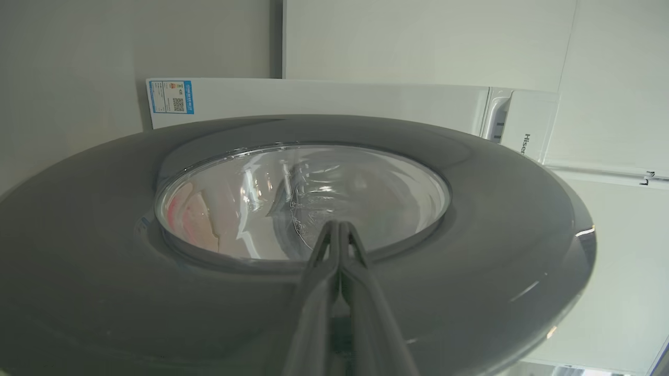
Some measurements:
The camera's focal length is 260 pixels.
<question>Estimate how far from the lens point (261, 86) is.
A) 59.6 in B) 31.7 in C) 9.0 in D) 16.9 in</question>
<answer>D)</answer>
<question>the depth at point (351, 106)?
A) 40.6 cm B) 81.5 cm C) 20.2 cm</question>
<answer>A)</answer>
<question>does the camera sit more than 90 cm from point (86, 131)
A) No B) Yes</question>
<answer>A)</answer>
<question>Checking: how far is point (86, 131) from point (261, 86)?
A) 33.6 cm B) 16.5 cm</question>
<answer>A)</answer>
